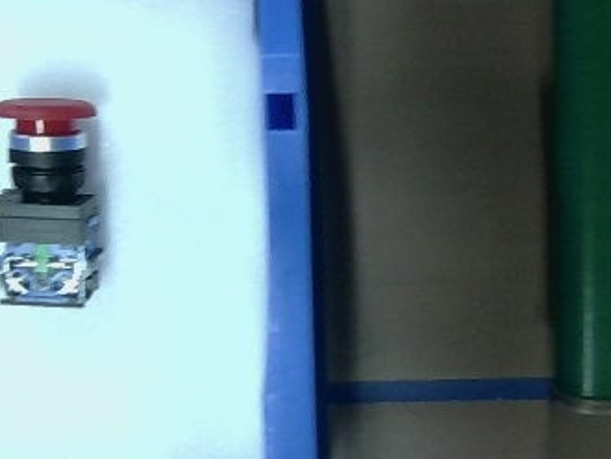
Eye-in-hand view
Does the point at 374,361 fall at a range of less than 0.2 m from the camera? nope
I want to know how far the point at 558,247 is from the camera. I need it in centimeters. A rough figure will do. 32
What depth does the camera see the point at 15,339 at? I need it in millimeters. 353
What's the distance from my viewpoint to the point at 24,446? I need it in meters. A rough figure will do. 0.36
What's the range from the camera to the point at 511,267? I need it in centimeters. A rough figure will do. 38
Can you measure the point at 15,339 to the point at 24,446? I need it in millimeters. 46
